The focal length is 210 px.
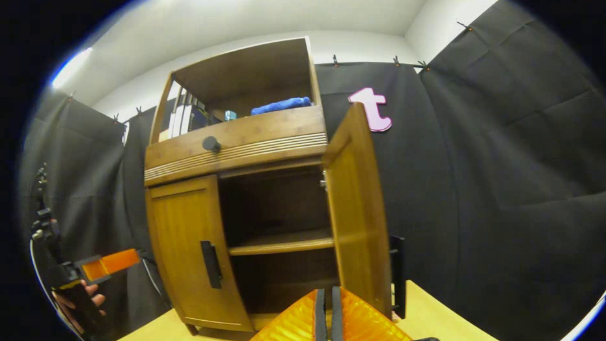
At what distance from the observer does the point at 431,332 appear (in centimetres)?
31.8

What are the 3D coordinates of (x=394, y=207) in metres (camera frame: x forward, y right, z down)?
(0.825, 0.398, 0.173)

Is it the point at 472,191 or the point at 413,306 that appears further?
the point at 472,191

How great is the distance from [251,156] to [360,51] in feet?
3.63

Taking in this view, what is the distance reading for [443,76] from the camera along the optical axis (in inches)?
32.31

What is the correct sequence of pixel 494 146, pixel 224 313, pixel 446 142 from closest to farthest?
pixel 224 313, pixel 494 146, pixel 446 142

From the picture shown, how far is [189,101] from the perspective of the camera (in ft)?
2.63

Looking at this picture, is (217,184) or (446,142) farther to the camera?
(446,142)

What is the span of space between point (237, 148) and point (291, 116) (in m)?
0.15

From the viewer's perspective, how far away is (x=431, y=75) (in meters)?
0.89

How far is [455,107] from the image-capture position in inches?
30.39

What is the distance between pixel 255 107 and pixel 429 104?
0.85 metres

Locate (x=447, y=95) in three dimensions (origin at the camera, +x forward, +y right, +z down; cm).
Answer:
(81.2, 71.0, -47.6)

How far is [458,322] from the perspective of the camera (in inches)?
12.28

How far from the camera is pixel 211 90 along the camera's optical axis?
2.739 feet

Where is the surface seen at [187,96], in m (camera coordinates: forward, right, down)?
(0.780, -0.522, -0.396)

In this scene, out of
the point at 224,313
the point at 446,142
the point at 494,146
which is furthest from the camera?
the point at 446,142

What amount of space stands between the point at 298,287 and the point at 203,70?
1.06m

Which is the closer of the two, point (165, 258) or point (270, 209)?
point (165, 258)

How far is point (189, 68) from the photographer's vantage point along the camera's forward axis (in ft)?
2.15

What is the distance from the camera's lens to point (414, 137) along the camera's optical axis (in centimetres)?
86.9

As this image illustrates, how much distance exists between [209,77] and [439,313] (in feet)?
4.33

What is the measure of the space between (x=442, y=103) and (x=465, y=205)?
0.59 meters
